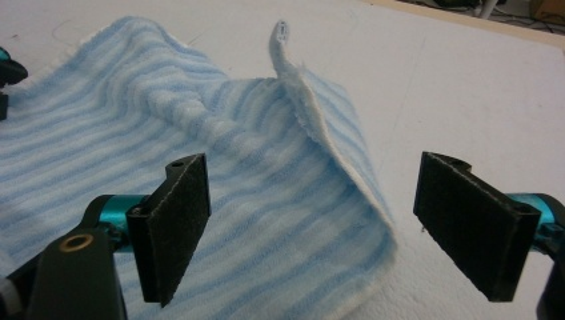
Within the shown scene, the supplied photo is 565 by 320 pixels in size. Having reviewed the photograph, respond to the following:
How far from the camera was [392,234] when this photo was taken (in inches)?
6.04

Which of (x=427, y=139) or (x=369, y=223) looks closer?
(x=369, y=223)

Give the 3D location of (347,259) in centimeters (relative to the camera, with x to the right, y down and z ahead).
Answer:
(3.4, 5.2, 15.0)

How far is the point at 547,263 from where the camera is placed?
15.0 cm

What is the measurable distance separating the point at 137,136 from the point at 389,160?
0.571 ft

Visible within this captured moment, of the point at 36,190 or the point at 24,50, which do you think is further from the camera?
the point at 24,50

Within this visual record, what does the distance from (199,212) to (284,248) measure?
7.4cm

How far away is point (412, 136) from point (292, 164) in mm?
95

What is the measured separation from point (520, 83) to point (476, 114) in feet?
0.22

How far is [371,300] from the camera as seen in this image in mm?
138

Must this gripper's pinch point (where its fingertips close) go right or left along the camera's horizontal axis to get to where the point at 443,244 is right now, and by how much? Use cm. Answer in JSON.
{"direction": "right", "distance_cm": 4.0}

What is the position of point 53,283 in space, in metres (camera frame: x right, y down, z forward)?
(-0.039, 0.021, 0.050)

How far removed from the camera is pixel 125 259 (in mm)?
141

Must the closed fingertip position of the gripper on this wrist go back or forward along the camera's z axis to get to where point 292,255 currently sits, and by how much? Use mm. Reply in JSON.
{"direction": "forward", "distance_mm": 39}

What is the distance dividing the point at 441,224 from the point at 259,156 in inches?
4.48

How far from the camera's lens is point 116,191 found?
0.17 metres

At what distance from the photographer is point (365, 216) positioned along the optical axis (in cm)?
15.9

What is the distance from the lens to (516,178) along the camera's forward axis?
7.28 inches

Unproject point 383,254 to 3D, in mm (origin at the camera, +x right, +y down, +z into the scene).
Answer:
(52, 49, 149)

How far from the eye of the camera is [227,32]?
0.970 feet

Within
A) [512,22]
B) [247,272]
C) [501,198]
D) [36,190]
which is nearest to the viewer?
[501,198]

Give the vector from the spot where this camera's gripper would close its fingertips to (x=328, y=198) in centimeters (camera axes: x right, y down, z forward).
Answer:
(1.8, 1.6, 5.5)

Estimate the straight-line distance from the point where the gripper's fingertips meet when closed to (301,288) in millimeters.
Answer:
64

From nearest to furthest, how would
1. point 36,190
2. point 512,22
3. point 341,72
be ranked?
point 36,190 < point 341,72 < point 512,22

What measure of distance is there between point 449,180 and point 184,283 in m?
0.13

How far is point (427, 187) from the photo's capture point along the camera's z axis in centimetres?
9.2

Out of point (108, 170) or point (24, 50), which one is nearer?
point (108, 170)
